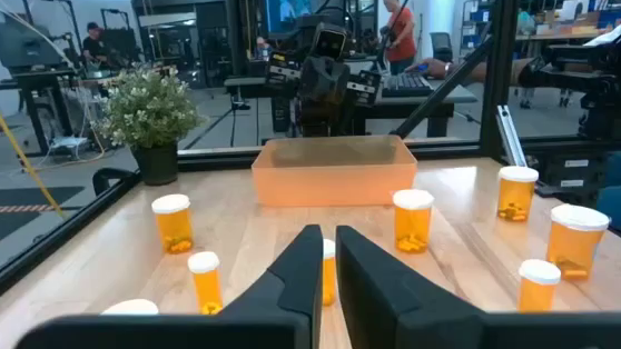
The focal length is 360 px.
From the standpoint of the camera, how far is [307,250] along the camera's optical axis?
0.283 ft

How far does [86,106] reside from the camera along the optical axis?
3.788 meters

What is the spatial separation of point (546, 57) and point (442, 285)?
2.701 feet

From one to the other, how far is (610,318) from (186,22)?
15.893 feet

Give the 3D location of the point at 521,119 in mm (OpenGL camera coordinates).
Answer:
(2116, 552, -3691)

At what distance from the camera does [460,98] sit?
3.268ft

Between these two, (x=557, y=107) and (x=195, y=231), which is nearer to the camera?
(x=195, y=231)

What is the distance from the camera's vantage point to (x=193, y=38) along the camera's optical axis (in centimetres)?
433.1

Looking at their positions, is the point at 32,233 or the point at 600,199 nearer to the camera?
the point at 600,199

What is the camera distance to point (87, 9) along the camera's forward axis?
3.930 meters

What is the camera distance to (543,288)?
0.930 ft

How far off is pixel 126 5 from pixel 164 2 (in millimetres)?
436

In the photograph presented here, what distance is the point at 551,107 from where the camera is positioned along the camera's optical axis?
412.7 cm

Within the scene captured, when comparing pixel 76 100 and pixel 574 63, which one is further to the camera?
pixel 76 100

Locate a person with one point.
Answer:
(398,27)

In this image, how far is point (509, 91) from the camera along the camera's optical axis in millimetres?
734

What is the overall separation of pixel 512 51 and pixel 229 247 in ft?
2.087

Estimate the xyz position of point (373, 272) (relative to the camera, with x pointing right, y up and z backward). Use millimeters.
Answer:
(13, -20, -74)
